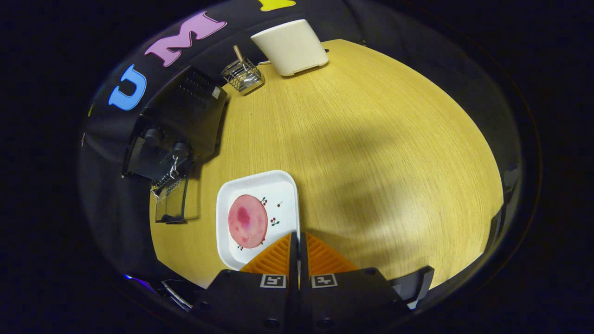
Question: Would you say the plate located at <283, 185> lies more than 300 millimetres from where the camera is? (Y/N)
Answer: N

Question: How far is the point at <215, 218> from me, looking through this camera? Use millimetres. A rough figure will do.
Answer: 240 millimetres

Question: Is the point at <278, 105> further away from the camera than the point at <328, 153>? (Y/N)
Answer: Y

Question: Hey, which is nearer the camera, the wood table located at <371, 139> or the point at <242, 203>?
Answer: the wood table located at <371, 139>

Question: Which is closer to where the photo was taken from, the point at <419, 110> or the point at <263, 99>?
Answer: the point at <419, 110>

